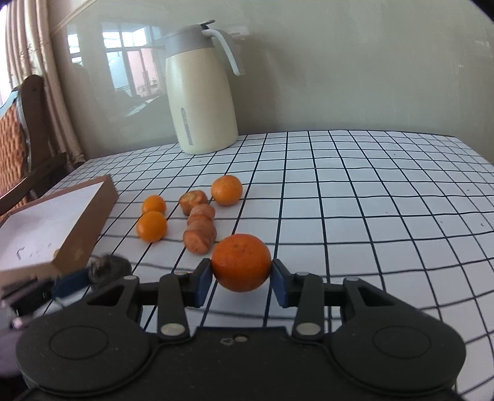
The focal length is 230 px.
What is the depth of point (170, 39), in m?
0.339
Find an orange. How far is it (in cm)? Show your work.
Location: (240, 259)
Opposite edges: (211, 262), (271, 262)
Size in the image = 271 - 211 = 60 px
Physical size ≈ 3.3 cm
Distance from the camera = focal length * physical size / size in the image = 230 * 3.3 / 60 = 12.7 cm
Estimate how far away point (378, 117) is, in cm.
44.5
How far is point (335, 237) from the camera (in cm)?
20.9
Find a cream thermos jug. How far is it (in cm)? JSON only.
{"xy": [198, 88], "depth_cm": 38.3}
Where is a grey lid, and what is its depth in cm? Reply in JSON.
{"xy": [187, 38], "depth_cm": 33.2}
